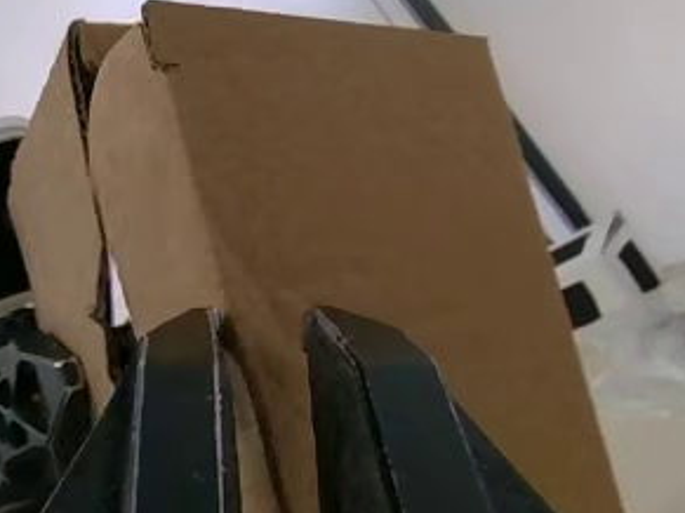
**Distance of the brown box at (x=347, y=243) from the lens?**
~0.118 metres

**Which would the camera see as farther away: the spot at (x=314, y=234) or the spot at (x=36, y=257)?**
the spot at (x=36, y=257)

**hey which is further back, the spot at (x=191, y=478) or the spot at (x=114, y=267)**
the spot at (x=114, y=267)

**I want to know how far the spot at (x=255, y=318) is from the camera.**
~0.106 metres

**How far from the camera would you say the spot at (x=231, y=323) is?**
~0.104 metres

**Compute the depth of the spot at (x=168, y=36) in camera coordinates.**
~0.110 metres

